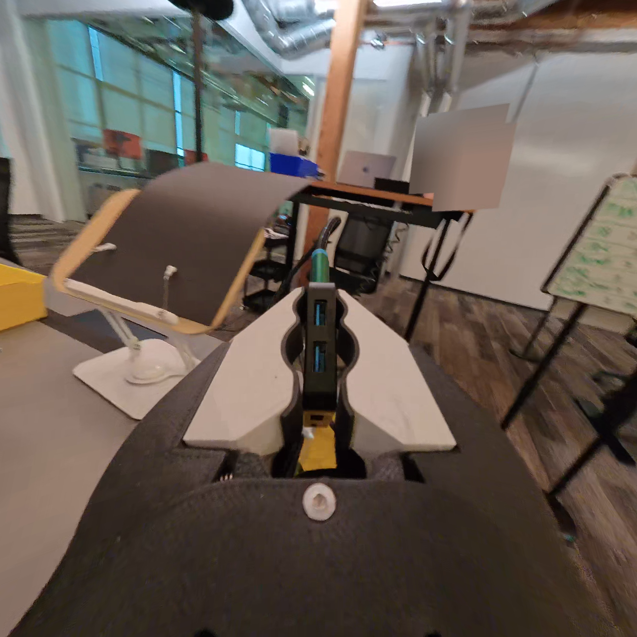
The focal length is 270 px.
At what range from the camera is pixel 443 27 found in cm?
238.8

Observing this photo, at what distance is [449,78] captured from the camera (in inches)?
118.43

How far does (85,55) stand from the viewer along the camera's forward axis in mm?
3948

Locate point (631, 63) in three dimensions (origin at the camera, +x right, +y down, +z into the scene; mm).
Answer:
(3290, -2680, 2806)

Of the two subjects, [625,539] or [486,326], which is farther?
[486,326]

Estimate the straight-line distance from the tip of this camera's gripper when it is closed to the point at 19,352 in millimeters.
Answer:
701

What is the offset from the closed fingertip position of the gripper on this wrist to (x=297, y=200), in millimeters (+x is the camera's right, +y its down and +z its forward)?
(-129, -696, 1455)

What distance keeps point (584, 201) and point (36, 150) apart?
7382mm

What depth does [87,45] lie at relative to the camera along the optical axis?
12.855 ft

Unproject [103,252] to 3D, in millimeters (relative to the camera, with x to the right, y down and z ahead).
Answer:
(-380, -117, 472)

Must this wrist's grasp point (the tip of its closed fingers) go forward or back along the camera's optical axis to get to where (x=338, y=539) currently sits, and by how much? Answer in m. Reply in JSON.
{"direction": "back", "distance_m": 0.108}

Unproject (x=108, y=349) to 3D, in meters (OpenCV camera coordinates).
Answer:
(-0.450, 0.067, 0.574)

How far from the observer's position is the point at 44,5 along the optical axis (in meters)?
3.11

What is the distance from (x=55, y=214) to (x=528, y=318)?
7.10 meters

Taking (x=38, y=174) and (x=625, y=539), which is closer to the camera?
(x=625, y=539)

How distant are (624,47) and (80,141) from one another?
22.860 feet

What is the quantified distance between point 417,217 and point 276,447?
153.6cm

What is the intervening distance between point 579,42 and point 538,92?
1.439 feet

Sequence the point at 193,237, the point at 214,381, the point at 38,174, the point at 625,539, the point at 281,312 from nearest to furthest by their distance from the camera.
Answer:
the point at 214,381
the point at 281,312
the point at 193,237
the point at 625,539
the point at 38,174

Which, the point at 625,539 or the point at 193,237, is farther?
the point at 625,539

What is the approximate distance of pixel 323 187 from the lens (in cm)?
147.3

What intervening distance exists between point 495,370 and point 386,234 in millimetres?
1430

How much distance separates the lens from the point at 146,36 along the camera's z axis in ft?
12.68

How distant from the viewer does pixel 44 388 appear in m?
0.46

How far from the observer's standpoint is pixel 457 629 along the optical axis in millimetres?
37

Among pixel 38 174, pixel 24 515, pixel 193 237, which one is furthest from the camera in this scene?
pixel 38 174

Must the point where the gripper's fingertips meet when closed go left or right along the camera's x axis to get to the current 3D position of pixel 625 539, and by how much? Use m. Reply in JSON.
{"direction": "right", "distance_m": 1.246}
